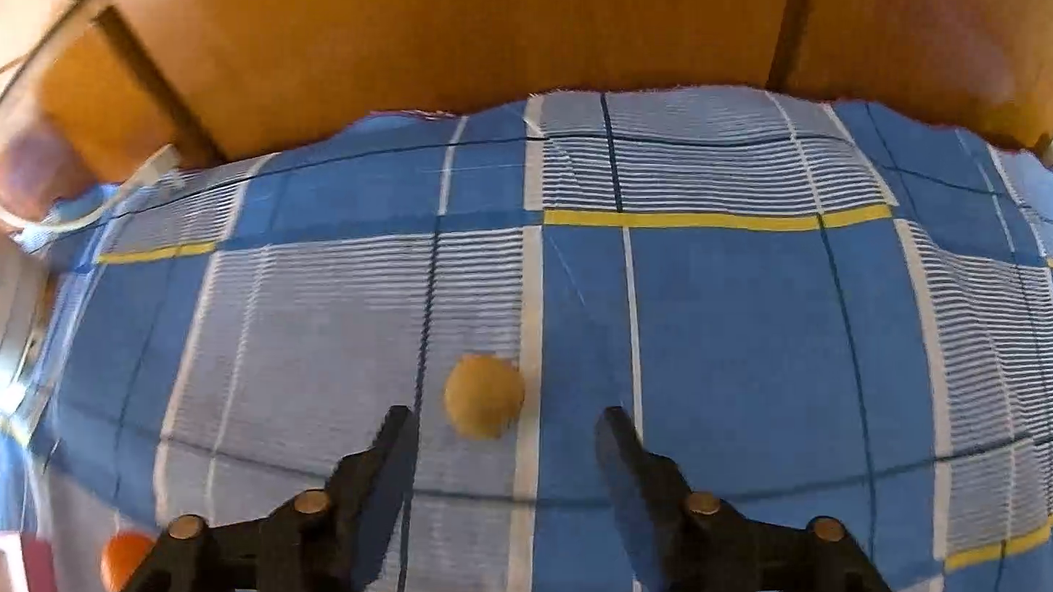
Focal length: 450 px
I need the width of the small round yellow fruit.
2.7 cm
